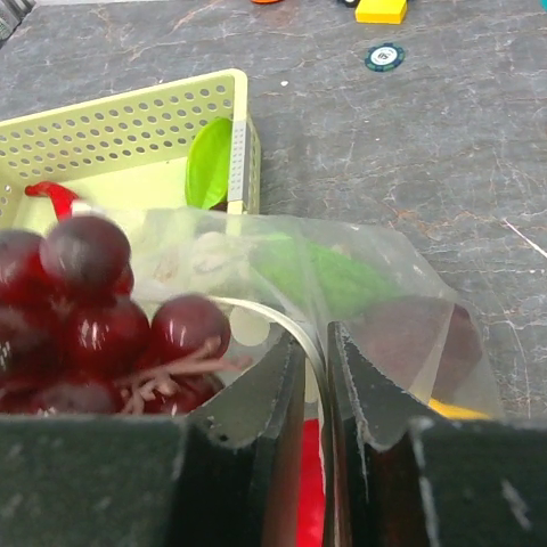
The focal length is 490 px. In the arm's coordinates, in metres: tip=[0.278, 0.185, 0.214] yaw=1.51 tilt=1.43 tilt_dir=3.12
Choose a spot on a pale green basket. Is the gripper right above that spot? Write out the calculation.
Pale green basket: pixel (104, 145)
Spot straight below the gripper: (391, 455)
Offset right in the image ≈ -0.250 m
Offset up in the image ≈ 0.288 m
Image right, in the arm's axes = (cos(yaw), sin(yaw)) = (cos(1.51), sin(1.51)) = (0.061, 0.998)
Image up, in the arm's axes = (-sin(yaw), cos(yaw)) = (-0.998, 0.061)
Move = offset right · image right + offset up · image up = -0.250 · (0.061, 0.998) + 0.288 · (-0.998, 0.061) = (-0.303, -0.232) m
Target = tip + move = (0.278, 0.185) + (-0.303, -0.232) = (-0.025, -0.047) m
Distance to move = √((-0.303)² + (-0.232)²) = 0.382 m
Lined up (within 0.02 m)? 0.382 ≥ 0.02, so no
